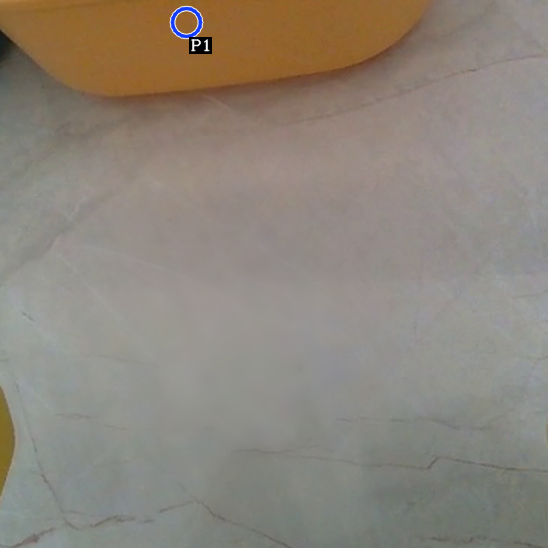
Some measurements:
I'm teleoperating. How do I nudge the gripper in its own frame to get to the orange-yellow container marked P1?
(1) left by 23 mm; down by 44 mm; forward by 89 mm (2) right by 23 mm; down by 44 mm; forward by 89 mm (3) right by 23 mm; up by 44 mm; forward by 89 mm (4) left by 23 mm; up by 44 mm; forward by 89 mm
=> 4
